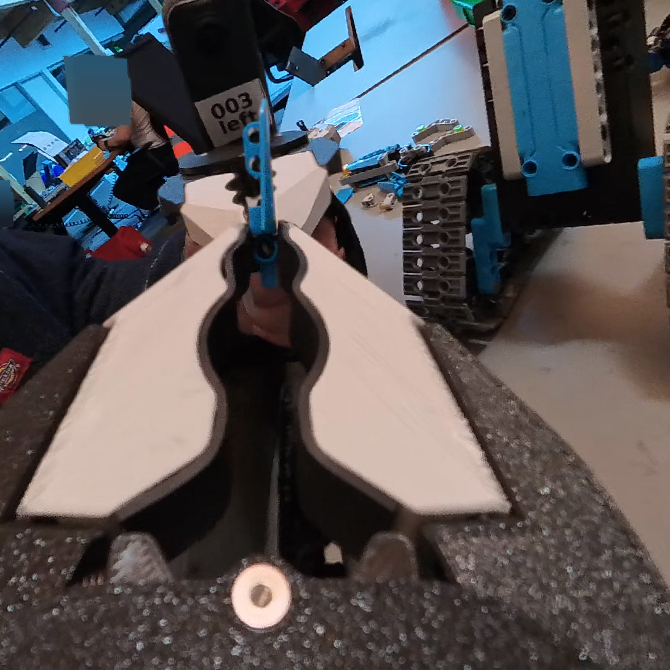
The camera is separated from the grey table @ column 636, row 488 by 19.8 centimetres.
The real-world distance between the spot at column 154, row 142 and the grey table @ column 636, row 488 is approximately 356.6 centimetres.
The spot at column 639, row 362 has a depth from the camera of 22.8 centimetres.
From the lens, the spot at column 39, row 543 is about 5.9 centimetres away.
